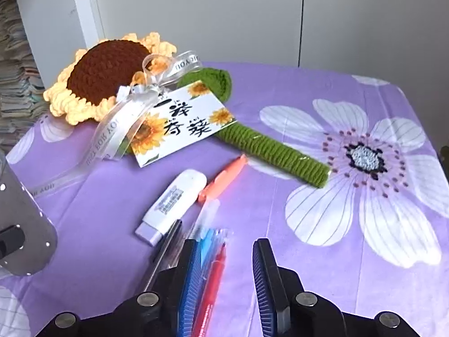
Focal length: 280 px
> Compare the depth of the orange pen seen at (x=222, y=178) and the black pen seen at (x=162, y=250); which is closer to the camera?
The black pen
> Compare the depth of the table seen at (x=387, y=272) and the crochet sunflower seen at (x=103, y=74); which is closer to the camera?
The table
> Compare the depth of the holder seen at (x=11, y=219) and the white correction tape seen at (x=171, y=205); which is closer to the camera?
The holder
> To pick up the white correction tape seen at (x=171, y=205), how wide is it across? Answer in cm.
2.5cm
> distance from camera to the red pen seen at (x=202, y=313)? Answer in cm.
17.3cm
